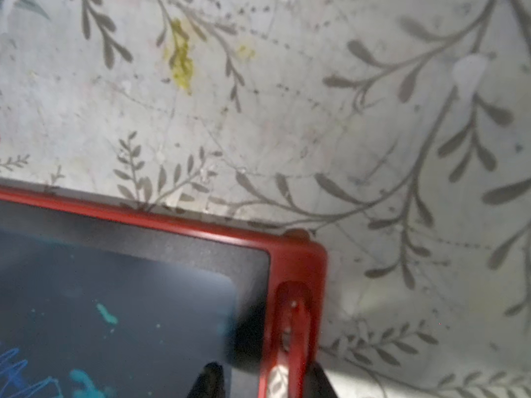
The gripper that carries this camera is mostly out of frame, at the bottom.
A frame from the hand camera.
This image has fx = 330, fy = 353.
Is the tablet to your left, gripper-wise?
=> yes
